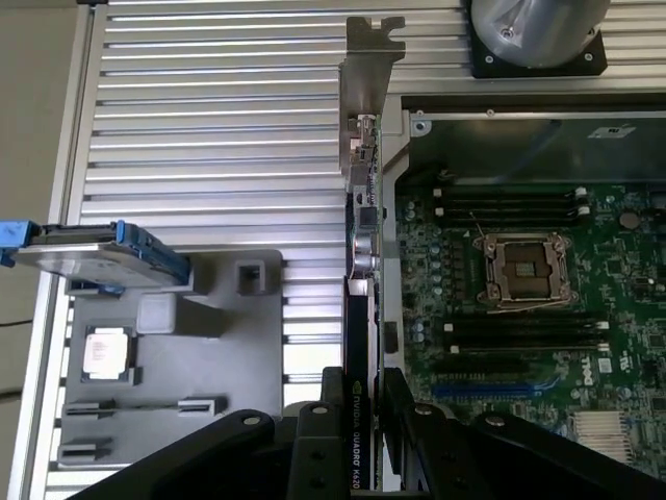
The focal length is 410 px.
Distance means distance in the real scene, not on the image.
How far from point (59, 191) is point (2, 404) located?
387 mm

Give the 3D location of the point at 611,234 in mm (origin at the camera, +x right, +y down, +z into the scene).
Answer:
(287, -20, 420)

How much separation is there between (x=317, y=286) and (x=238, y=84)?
0.862 ft

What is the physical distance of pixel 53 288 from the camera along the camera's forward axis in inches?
17.30

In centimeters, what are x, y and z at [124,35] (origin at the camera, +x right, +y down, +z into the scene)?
(-26.3, -27.5, 51.2)

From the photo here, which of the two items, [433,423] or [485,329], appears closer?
[433,423]

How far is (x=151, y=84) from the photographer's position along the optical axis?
49.4 cm

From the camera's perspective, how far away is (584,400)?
0.386m

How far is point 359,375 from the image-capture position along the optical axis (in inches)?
6.19

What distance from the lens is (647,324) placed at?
0.401m

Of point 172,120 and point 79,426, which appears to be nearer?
point 79,426

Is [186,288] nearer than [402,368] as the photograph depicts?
No

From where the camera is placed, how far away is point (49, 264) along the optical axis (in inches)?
12.89

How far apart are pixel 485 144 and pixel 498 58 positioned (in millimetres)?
213

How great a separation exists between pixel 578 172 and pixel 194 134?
0.417 metres

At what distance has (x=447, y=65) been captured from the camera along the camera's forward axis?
0.494m

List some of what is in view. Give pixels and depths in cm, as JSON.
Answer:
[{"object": "silver end bracket", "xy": [366, 61], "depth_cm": 15.9}]

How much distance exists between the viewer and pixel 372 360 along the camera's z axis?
158 mm
